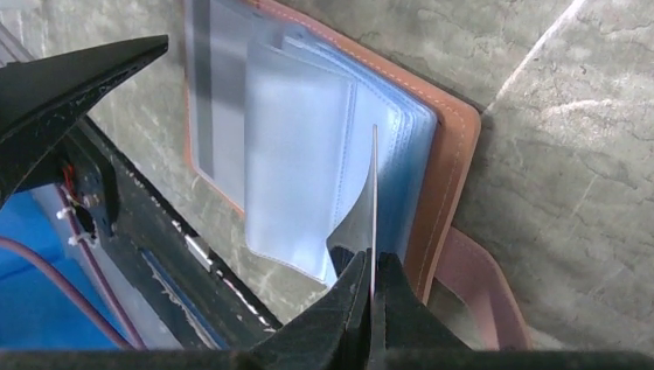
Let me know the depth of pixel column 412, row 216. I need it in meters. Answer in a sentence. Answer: The estimated depth of pixel column 412, row 216 from the camera is 0.153m.
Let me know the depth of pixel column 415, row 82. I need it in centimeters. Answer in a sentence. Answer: In this image, the depth of pixel column 415, row 82 is roughly 14.6cm.
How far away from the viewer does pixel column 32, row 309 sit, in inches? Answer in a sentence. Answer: Pixel column 32, row 309 sits 21.3in from the camera.
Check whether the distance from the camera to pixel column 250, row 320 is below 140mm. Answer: no
